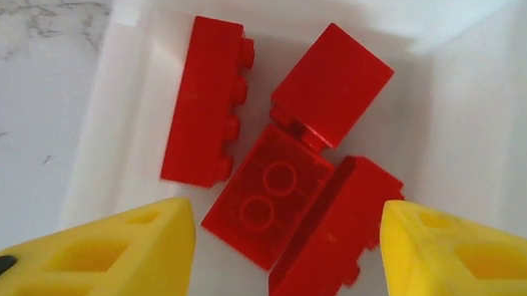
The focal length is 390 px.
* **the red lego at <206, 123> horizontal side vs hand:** Left
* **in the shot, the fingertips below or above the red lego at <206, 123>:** Below
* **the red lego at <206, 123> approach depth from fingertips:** 5.5 centimeters
